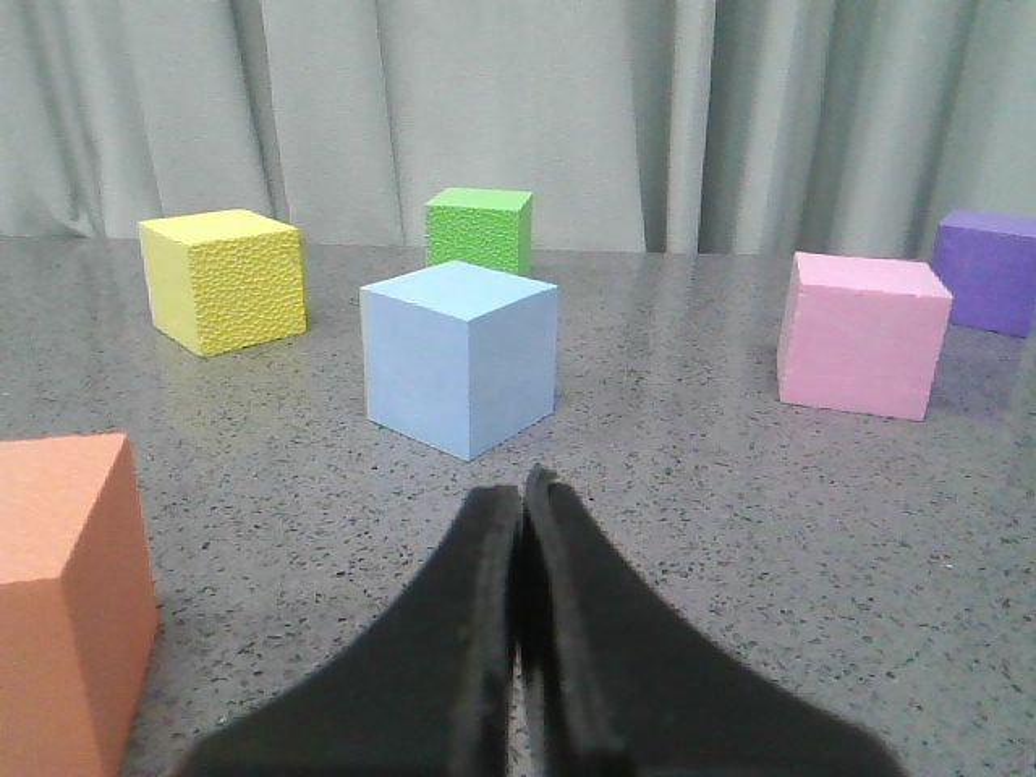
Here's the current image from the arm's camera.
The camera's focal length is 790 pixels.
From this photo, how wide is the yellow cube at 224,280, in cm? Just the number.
8.5
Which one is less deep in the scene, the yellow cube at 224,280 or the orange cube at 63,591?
orange cube
